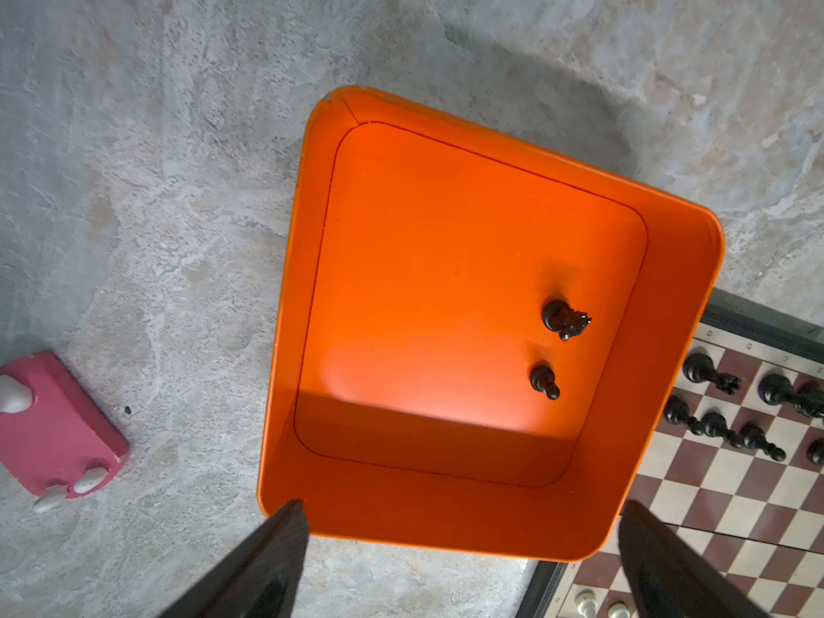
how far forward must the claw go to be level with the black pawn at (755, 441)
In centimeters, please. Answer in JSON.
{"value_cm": 10.9}
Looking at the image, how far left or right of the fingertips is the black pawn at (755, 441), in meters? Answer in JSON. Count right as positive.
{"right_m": 0.198}
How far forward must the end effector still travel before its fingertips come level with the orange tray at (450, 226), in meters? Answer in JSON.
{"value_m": 0.131}
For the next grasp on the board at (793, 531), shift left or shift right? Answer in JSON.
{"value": "right"}
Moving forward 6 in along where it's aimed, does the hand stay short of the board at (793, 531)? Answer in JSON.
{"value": false}
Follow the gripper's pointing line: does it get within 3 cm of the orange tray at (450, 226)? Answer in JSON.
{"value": false}
